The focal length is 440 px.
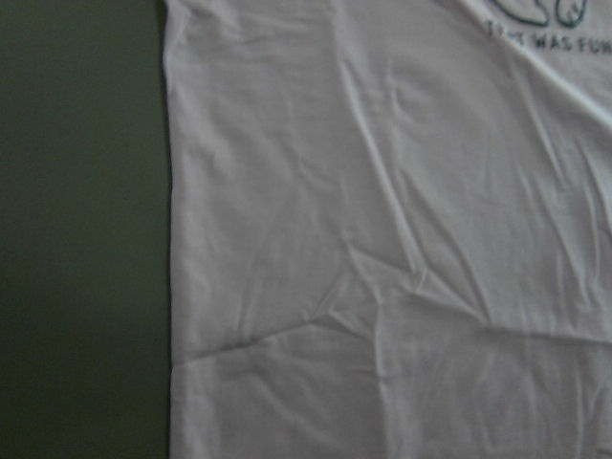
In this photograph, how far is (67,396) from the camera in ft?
0.641

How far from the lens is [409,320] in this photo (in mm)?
232

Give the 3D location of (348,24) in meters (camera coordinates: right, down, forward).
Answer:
(0.024, -0.121, 0.258)

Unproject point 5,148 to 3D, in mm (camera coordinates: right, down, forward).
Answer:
(-143, -40, 210)

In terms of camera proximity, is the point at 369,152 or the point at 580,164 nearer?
the point at 369,152

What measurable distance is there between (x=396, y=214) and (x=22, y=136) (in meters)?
0.191

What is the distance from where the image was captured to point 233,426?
206 mm

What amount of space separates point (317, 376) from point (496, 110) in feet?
0.615

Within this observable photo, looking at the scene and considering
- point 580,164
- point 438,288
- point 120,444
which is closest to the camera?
point 120,444

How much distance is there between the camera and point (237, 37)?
0.244m

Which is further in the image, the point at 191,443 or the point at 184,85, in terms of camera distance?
the point at 184,85

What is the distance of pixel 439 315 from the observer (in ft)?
0.773

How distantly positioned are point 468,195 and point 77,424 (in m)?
0.226

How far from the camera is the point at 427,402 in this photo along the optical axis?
0.226 metres

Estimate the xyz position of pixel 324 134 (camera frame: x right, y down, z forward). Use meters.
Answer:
(0.010, -0.053, 0.243)

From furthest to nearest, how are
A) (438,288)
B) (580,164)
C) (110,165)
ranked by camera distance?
(580,164), (438,288), (110,165)

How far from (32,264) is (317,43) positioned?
0.186m

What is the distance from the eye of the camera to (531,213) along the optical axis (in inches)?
10.18

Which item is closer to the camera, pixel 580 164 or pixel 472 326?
pixel 472 326

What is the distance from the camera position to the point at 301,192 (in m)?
0.234

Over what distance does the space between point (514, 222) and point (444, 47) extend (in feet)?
0.372

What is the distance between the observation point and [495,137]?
264 millimetres

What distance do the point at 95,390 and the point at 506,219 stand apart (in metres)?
0.230
